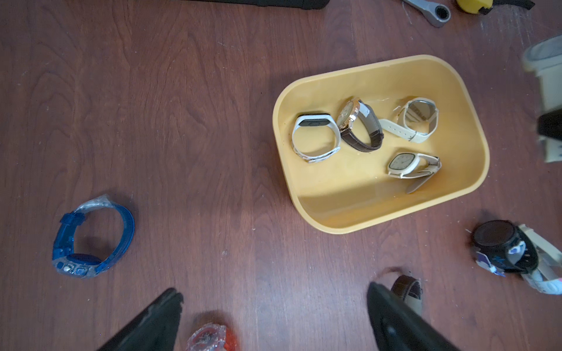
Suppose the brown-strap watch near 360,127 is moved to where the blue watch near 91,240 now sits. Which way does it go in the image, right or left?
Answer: Left
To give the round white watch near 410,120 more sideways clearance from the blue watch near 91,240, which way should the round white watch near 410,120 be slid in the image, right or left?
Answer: Right
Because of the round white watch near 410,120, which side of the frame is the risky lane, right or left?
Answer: Right
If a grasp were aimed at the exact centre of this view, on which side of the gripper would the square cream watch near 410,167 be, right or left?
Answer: Right
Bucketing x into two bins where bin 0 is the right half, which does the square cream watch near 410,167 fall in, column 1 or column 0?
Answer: Column 0
